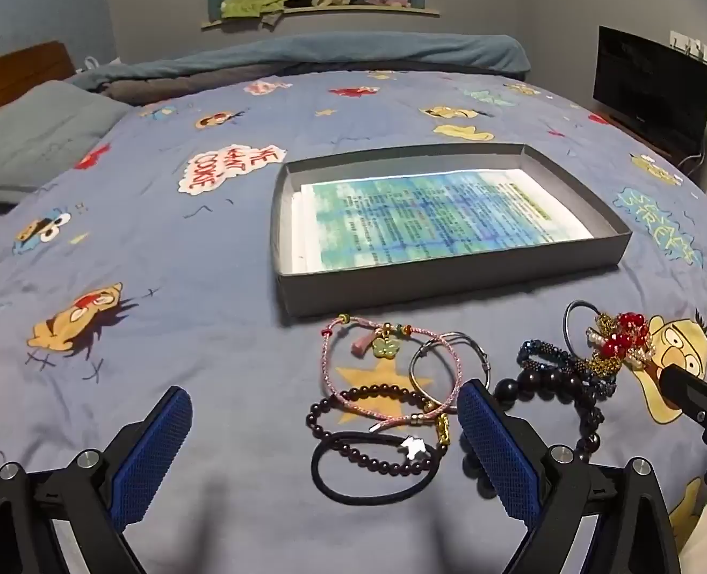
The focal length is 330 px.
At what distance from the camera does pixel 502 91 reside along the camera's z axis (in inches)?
30.68

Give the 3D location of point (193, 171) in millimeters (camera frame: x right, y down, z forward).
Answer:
(-223, -167, 410)

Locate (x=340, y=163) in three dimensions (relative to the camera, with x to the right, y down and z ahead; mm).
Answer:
(-12, -132, 336)

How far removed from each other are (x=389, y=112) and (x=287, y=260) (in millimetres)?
467

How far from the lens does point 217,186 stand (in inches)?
14.43

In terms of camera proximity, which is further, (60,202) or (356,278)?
(60,202)

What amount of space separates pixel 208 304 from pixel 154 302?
0.168 feet

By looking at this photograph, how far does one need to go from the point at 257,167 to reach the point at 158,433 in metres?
0.389

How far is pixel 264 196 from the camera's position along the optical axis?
1.109 feet

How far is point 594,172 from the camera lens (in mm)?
384

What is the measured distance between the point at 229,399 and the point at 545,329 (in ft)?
0.666

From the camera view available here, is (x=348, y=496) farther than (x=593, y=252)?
No

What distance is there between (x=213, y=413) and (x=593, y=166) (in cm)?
58.7

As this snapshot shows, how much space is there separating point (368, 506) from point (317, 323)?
4.52 inches

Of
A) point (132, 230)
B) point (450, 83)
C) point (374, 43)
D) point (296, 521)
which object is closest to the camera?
point (296, 521)

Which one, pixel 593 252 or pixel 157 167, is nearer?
pixel 593 252

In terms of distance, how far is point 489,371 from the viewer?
179mm

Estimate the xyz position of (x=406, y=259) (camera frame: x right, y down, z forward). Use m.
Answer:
(0.040, -0.021, 0.249)

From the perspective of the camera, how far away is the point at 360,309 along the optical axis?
213 mm

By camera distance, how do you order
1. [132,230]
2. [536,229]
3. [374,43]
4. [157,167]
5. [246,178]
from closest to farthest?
[536,229] → [132,230] → [246,178] → [157,167] → [374,43]

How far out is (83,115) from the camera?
0.661 meters

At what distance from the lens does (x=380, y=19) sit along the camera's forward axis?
1725mm

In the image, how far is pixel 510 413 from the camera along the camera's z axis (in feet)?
0.536
